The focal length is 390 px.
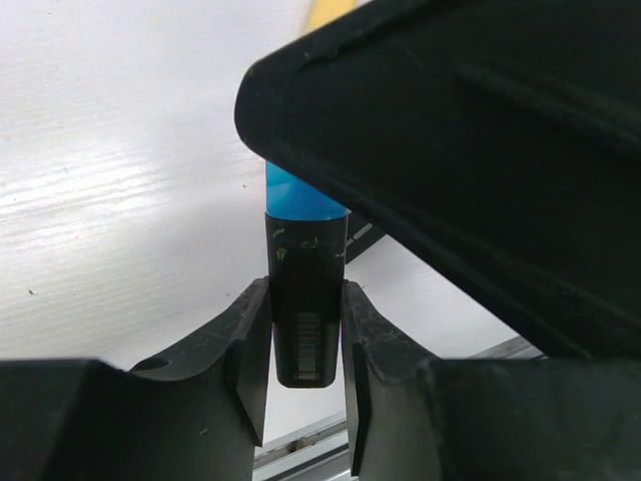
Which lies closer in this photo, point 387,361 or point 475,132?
point 475,132

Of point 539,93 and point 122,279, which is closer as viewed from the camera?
point 539,93

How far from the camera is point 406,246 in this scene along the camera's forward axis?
6.0 cm

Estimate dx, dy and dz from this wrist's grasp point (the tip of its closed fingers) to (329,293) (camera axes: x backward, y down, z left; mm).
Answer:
(12, 0, -8)

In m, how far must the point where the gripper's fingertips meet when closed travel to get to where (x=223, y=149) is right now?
0.121

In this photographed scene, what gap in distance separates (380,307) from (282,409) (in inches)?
3.62

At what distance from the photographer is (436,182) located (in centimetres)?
5.7

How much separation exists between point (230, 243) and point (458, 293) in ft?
0.541

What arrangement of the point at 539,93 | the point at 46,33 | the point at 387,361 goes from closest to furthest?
the point at 539,93 → the point at 387,361 → the point at 46,33

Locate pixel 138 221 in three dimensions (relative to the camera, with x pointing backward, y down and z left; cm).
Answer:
(-22.0, -1.4, 10.4)

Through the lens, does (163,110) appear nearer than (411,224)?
No

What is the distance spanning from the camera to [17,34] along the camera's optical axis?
0.650ft

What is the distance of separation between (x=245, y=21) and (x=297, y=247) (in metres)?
0.171

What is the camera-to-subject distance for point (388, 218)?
0.060m

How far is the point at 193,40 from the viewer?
0.222 metres

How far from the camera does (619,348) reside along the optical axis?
0.050 metres

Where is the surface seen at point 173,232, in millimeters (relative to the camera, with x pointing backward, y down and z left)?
(-226, -8, 86)

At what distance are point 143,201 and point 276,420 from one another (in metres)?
0.158

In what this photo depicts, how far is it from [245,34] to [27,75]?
0.117 m

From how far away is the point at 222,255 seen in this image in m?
0.235

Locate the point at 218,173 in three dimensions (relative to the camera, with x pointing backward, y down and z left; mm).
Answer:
(-231, -43, 62)

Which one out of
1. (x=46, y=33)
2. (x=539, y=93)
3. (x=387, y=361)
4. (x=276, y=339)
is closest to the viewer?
(x=539, y=93)

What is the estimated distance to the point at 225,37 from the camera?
8.95 inches

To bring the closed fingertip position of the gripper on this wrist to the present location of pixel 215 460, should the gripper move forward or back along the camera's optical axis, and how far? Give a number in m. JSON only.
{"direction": "back", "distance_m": 0.079}

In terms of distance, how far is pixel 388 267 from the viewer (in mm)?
267

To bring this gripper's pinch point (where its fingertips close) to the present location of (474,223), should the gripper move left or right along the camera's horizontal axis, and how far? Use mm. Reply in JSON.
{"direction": "right", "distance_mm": 28}

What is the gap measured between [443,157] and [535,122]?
0.012 m
